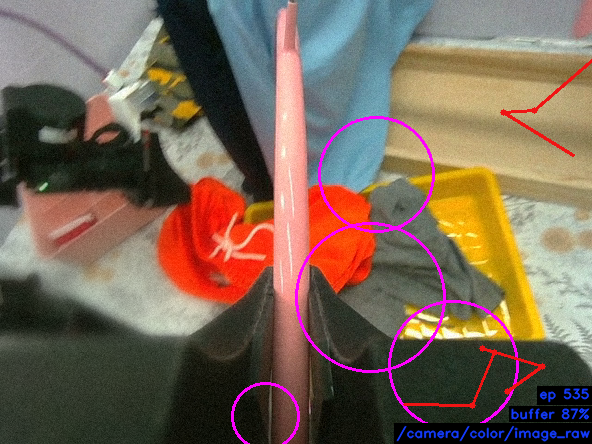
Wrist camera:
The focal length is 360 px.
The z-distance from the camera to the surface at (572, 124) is 56.6 cm.
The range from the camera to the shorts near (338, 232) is 47.8 cm.
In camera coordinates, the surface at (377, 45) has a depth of 51.1 cm.
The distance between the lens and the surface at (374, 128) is 56.9 cm.
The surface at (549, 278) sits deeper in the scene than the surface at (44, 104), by 14.7 cm.
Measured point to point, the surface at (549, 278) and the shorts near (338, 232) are 30.2 cm apart.
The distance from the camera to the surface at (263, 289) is 11.3 cm.
